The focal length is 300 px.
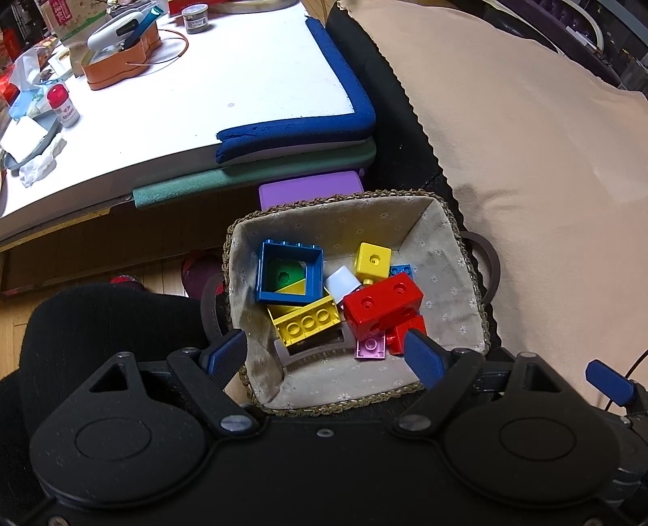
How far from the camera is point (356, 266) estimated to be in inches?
12.99

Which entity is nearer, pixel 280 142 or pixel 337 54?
pixel 280 142

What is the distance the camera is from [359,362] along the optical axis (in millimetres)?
320

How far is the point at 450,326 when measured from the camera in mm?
297

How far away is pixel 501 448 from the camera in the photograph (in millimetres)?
46

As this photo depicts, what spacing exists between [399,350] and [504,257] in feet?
0.473

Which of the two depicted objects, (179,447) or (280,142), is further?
(280,142)

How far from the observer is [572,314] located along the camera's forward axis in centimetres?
22.0

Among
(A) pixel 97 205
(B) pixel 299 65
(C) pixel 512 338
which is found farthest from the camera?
(B) pixel 299 65

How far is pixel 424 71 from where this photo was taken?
33.4cm

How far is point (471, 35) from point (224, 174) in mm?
529

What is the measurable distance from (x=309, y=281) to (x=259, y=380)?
0.396 feet

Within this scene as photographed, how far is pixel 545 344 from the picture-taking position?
226 millimetres

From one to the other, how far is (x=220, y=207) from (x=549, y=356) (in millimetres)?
626

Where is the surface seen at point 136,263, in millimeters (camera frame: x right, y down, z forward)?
(-405, -1, 551)

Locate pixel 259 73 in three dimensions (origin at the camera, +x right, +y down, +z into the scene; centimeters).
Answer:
(-10.6, -30.1, 40.1)

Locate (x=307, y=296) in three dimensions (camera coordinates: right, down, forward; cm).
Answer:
(-1.8, 3.1, 28.5)

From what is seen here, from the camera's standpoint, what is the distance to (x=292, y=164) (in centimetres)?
39.8

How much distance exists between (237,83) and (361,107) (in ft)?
0.632

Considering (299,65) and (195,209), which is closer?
(299,65)

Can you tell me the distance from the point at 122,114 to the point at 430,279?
0.507 metres

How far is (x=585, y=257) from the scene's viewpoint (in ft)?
0.768

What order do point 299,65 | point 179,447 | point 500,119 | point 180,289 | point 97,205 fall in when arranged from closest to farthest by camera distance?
point 179,447, point 500,119, point 97,205, point 299,65, point 180,289
